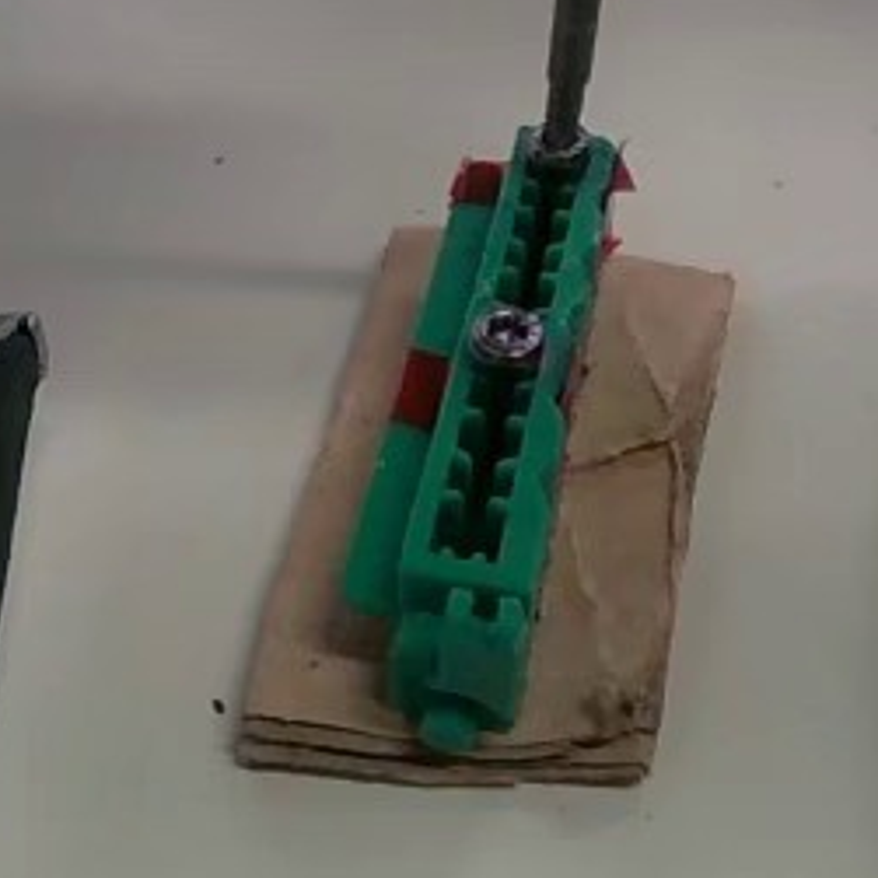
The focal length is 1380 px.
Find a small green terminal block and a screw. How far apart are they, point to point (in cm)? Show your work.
Small green terminal block: at (459, 505), depth ≈ 8.8 cm
Screw: at (508, 334), depth ≈ 9.3 cm
Offset in the image plane ≈ 1.1 cm
Depth offset = 9.3 − 8.8 = 0.5 cm
Total distance = √(offset in the image plane² + depth offset²) = √(1.1² + 0.5²) = 1.2 cm
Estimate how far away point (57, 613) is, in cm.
9.3
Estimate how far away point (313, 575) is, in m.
0.094
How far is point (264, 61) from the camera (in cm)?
13.5
